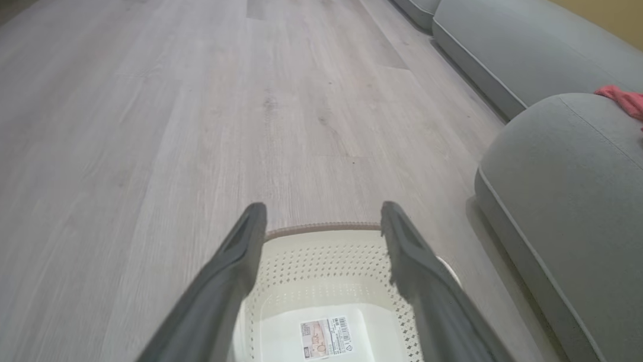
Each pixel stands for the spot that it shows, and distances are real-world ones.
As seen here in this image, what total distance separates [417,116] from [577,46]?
1.827 feet

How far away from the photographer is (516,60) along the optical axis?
1051 mm

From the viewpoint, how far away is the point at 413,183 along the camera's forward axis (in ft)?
2.58

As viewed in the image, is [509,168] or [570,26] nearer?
[509,168]

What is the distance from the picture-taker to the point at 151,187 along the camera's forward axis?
24.39 inches

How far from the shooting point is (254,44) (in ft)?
3.82

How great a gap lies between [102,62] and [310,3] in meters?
1.22

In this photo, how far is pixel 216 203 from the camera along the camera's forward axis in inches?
24.61

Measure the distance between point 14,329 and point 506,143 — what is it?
93.2cm

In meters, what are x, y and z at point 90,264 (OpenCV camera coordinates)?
(-0.394, 0.143, 0.495)

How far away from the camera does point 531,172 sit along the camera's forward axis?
1.805 ft

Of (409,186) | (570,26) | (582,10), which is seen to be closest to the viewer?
(409,186)

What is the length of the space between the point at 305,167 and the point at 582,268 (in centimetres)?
59.0

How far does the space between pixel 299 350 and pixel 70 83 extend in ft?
2.99

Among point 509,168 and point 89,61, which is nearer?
point 509,168

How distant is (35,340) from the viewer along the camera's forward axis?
409 millimetres

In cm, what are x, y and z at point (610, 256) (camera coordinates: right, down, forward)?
(44.8, 11.8, 41.5)

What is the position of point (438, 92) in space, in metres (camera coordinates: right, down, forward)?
(0.499, -0.382, 1.210)

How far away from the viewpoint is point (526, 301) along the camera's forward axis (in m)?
0.60

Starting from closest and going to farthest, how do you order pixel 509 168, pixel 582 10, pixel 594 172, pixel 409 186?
pixel 594 172
pixel 509 168
pixel 409 186
pixel 582 10

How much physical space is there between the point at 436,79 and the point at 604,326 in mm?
1124

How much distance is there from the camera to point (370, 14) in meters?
1.78

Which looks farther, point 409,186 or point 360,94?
point 360,94
